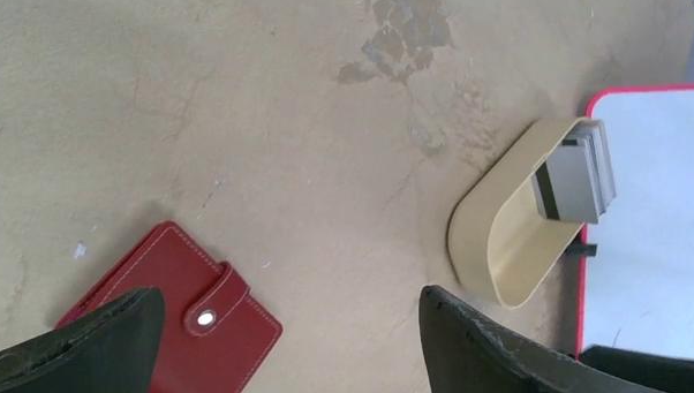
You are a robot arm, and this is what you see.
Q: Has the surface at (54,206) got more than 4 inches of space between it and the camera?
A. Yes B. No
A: A. Yes
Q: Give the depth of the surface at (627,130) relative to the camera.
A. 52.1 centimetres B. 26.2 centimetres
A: A. 52.1 centimetres
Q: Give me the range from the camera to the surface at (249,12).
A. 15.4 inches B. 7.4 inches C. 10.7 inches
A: C. 10.7 inches
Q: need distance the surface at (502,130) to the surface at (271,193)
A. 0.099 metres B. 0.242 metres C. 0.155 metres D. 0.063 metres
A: B. 0.242 metres
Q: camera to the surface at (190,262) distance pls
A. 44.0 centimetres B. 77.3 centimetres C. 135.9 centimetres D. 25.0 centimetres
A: D. 25.0 centimetres
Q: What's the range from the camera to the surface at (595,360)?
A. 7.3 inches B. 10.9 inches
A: B. 10.9 inches
